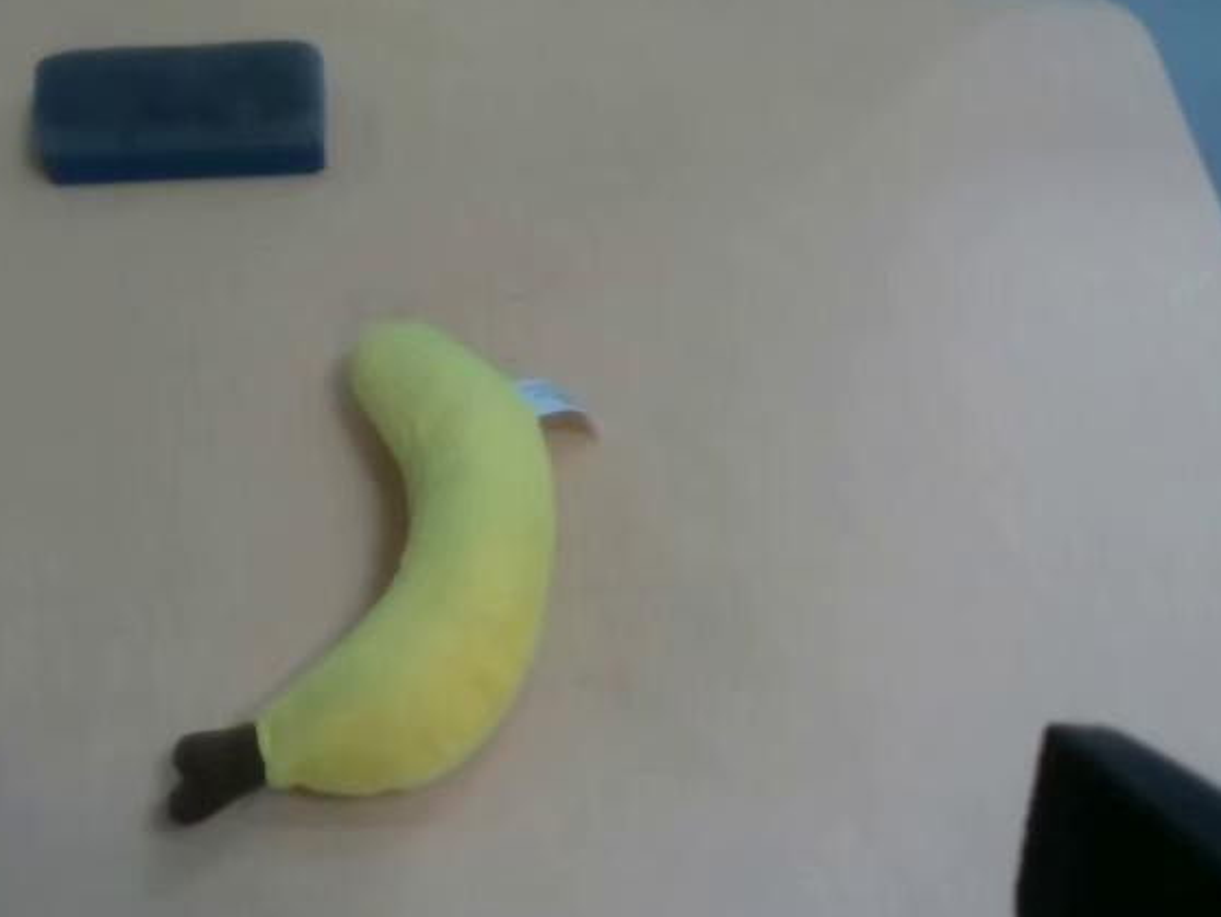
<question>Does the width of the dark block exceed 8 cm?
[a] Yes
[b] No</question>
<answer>b</answer>
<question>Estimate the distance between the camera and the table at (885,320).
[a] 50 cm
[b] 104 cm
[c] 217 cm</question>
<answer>a</answer>
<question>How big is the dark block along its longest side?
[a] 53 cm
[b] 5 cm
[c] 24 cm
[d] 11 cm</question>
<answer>d</answer>
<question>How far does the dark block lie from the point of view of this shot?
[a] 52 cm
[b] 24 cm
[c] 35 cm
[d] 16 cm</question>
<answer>a</answer>
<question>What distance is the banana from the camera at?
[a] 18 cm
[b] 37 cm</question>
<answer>b</answer>
